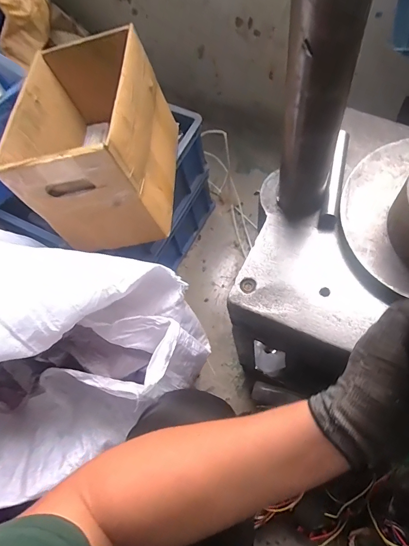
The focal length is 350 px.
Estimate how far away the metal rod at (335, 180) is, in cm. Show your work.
Endpoints: (341, 129), (325, 231)
Physical size: about 14.9 cm
Size in the image = sqrt((341 - 325)^2 + (231 - 129)^2) = 103 px
Distance from the camera = focal length * physical size / size in the image = 350 * 14.9 / 103 = 50.6 cm
